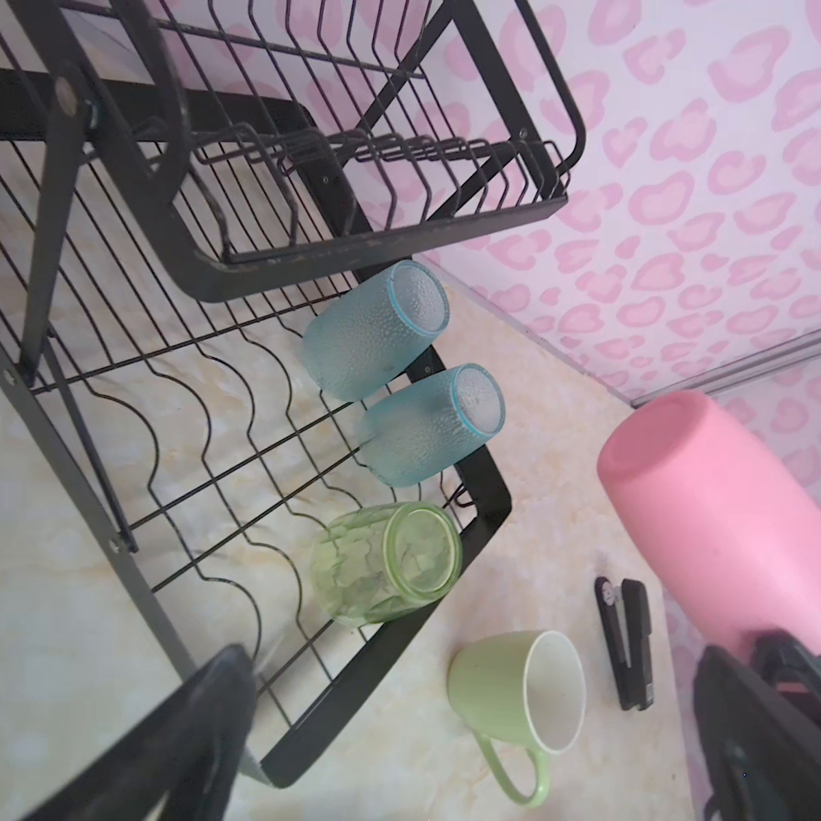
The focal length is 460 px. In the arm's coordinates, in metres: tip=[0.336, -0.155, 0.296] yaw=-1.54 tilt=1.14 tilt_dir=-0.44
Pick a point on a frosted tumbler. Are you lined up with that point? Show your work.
Frosted tumbler: pixel (379, 326)
Spot straight below the gripper: (129, 672)
Gap right in the picture ≈ 0.072 m
Gap up in the picture ≈ 0.208 m
Picture right, in the arm's axes = (cos(yaw), sin(yaw)) = (cos(-1.54), sin(-1.54)) = (0.031, -1.000)
Picture up, in the arm's axes = (-sin(yaw), cos(yaw)) = (1.000, 0.031)
Move = gap right × picture right + gap up × picture up = 0.072 × (0.031, -1.000) + 0.208 × (1.000, 0.031) = (0.210, -0.066) m
Goal = tip + move = (0.336, -0.155) + (0.210, -0.066) = (0.546, -0.221) m
Length of the move = √(0.210² + (-0.066)²) = 0.220 m
Lined up (within 0.02 m)? 0.220 ≥ 0.02, so no
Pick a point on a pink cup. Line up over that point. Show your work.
Pink cup: pixel (748, 554)
Spot straight below the gripper: (129, 672)
Gap right in the picture ≈ 0.143 m
Gap up in the picture ≈ 0.038 m
Picture right, in the arm's axes = (cos(yaw), sin(yaw)) = (cos(-1.54), sin(-1.54)) = (0.031, -1.000)
Picture up, in the arm's axes = (-sin(yaw), cos(yaw)) = (1.000, 0.031)
Move = gap right × picture right + gap up × picture up = 0.143 × (0.031, -1.000) + 0.038 × (1.000, 0.031) = (0.042, -0.142) m
Goal = tip + move = (0.336, -0.155) + (0.042, -0.142) = (0.378, -0.297) m
Length of the move = √(0.042² + (-0.142)²) = 0.148 m
Lined up before the move (within 0.02 m)? 0.148 ≥ 0.02, so no
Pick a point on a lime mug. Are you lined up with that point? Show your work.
Lime mug: pixel (516, 685)
Spot straight below the gripper: (129, 672)
Gap right in the picture ≈ 0.242 m
Gap up in the picture ≈ -0.012 m
Picture right, in the arm's axes = (cos(yaw), sin(yaw)) = (cos(-1.54), sin(-1.54)) = (0.031, -1.000)
Picture up, in the arm's axes = (-sin(yaw), cos(yaw)) = (1.000, 0.031)
Move = gap right × picture right + gap up × picture up = 0.242 × (0.031, -1.000) + (-0.012) × (1.000, 0.031) = (-0.004, -0.242) m
Goal = tip + move = (0.336, -0.155) + (-0.004, -0.242) = (0.332, -0.397) m
Length of the move = √((-0.004)² + (-0.242)²) = 0.242 m
Lined up (within 0.02 m)? 0.242 ≥ 0.02, so no
